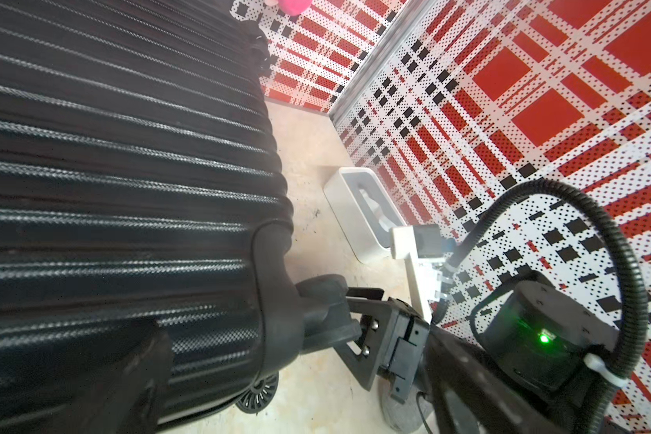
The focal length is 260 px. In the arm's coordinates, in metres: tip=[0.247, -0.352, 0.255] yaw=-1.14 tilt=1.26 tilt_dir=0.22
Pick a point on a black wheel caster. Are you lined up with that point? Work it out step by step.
Black wheel caster: pixel (256, 398)
Going straight down, the gripper lands at: (248, 367)
Gap right in the picture ~ 0.104 m
Gap up in the picture ~ 0.014 m, after correcting for the viewing angle (in raw pixels, the point is below the landing spot)
Picture right, in the arm's axes = (cos(yaw), sin(yaw)) = (cos(-1.14), sin(-1.14)) = (0.418, -0.909)
Picture up, in the arm's axes = (-sin(yaw), cos(yaw)) = (0.909, 0.418)
Move = gap right * picture right + gap up * picture up = 0.104 * (0.418, -0.909) + 0.014 * (0.909, 0.418) = (0.056, -0.089) m
Target = tip + move = (0.247, -0.352) + (0.056, -0.089) = (0.303, -0.441) m
Length of the move = sqrt(0.056**2 + (-0.089)**2) = 0.105 m
Lined up (within 0.02 m)? 0.105 >= 0.02, so no
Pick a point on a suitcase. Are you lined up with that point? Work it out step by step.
Suitcase: pixel (104, 206)
Going straight down, the gripper lands at: (248, 367)
Gap right in the picture ~ -0.078 m
Gap up in the picture ~ 0.044 m
Picture right, in the arm's axes = (cos(yaw), sin(yaw)) = (cos(-1.14), sin(-1.14)) = (0.418, -0.909)
Picture up, in the arm's axes = (-sin(yaw), cos(yaw)) = (0.909, 0.418)
Move = gap right * picture right + gap up * picture up = -0.078 * (0.418, -0.909) + 0.044 * (0.909, 0.418) = (0.007, 0.089) m
Target = tip + move = (0.247, -0.352) + (0.007, 0.089) = (0.254, -0.263) m
Length of the move = sqrt(0.007**2 + 0.089**2) = 0.089 m
Lined up (within 0.02 m)? 0.089 >= 0.02, so no
